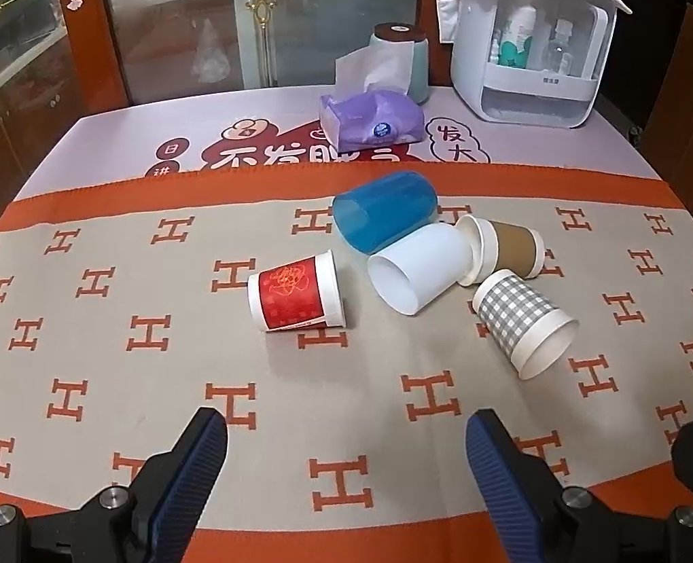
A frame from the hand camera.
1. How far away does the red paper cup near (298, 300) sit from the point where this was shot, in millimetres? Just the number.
363
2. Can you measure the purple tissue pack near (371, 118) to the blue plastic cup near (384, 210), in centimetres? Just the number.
22.0
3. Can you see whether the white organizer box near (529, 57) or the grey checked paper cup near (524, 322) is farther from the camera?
white organizer box
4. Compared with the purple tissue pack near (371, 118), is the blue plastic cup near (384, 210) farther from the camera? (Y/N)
N.
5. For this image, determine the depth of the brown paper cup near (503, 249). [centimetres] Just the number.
39.8
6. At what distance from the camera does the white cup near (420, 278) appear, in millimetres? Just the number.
386
